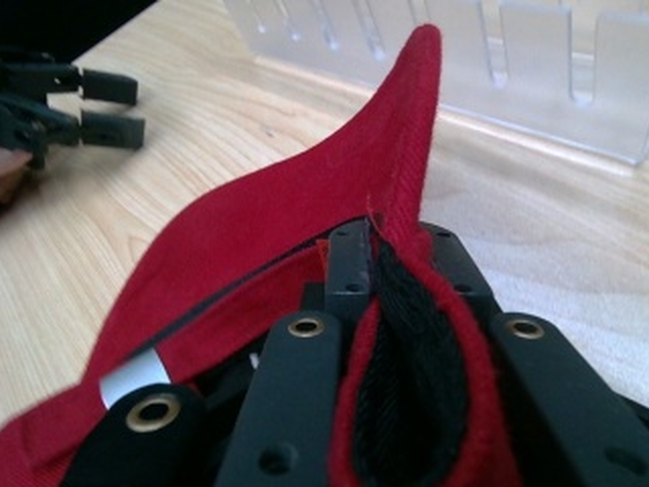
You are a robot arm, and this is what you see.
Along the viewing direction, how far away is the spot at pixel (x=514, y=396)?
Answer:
0.063 m
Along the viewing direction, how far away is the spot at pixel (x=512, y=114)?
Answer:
0.214 m
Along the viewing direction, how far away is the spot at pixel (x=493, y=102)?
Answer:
0.216 m
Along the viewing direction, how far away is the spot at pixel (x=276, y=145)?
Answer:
0.284 m
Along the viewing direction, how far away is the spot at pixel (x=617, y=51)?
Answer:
0.151 m
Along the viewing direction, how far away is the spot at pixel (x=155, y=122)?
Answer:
0.355 m
